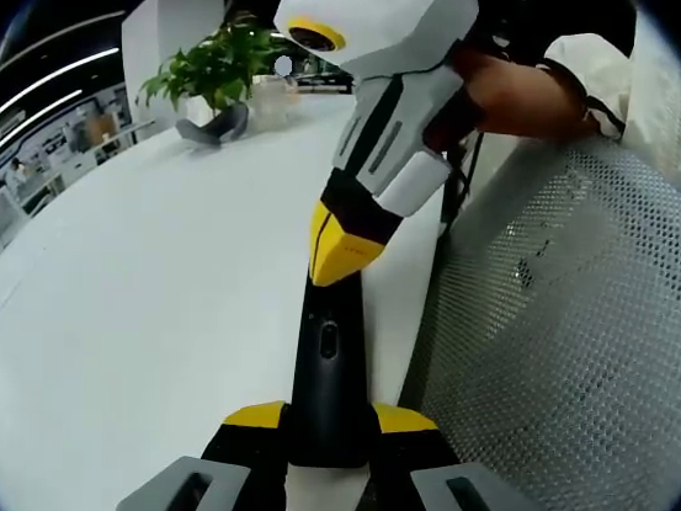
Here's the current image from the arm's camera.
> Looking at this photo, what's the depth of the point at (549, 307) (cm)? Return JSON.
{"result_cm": 10.2}
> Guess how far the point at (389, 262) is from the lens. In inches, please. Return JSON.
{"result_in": 8.2}
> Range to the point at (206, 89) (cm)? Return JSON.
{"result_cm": 46.2}
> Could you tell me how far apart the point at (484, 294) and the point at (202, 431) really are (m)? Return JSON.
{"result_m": 0.190}
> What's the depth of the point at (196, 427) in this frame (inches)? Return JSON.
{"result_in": 4.1}
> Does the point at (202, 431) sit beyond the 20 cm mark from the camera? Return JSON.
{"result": false}
